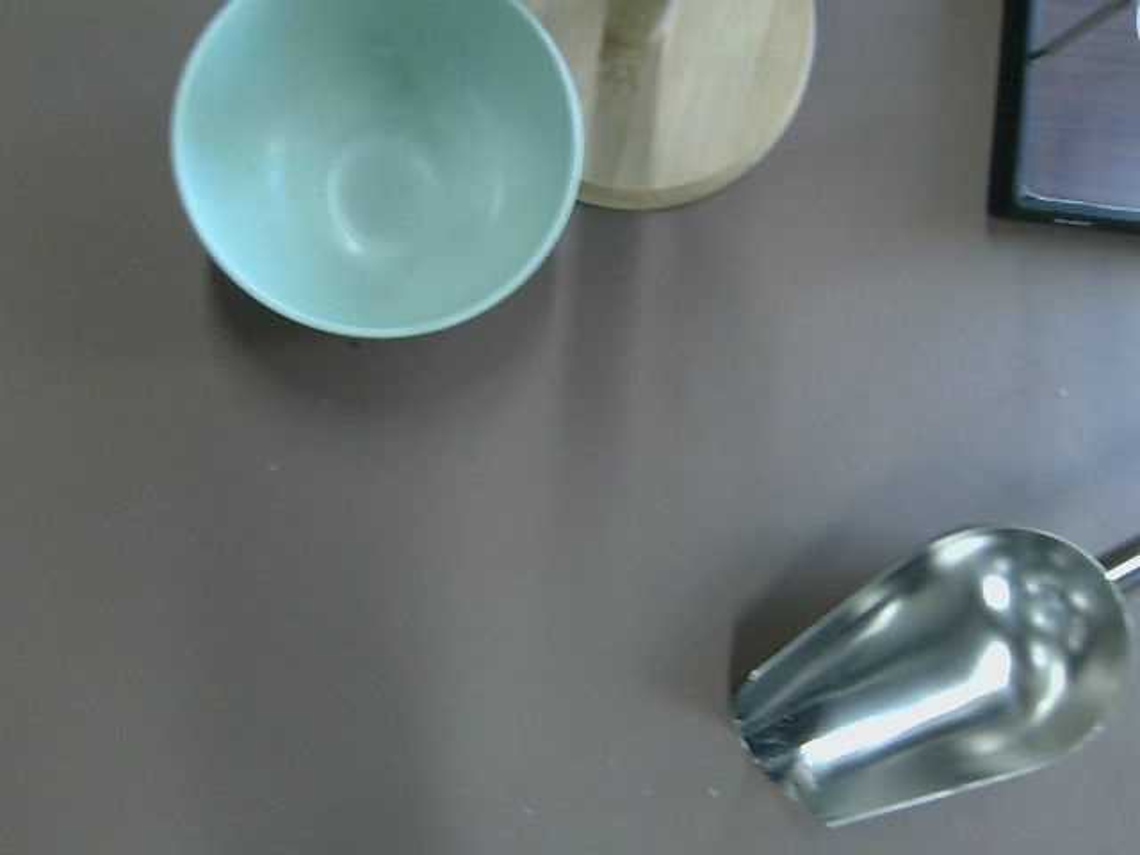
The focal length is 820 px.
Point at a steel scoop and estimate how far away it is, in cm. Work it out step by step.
Pixel: (975, 663)
Edge pixels: (912, 557), (981, 782)
Apparent size = sqrt((981 - 912)**2 + (782 - 557)**2) = 235 px
Real size ~ 9.2 cm
Distance from the camera = focal length * real size / apparent size = 820 * 9.2 / 235 = 32.1 cm
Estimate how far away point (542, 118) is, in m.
0.295
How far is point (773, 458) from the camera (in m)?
0.343
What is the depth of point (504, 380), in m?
0.334
